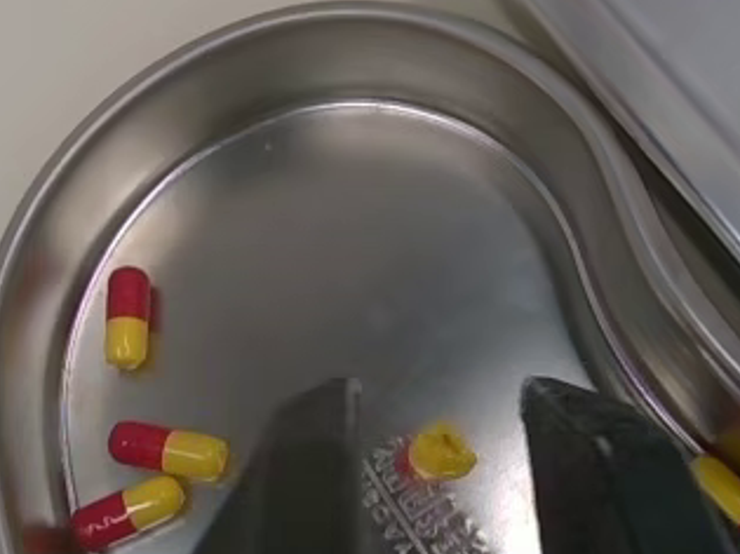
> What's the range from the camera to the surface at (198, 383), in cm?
About 16.3cm
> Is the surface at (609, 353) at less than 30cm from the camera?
Yes
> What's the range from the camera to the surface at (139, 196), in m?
About 0.174m
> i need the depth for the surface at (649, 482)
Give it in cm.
About 7.2cm
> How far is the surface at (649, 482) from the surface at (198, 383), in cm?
About 10.4cm
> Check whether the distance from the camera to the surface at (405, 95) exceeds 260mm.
No
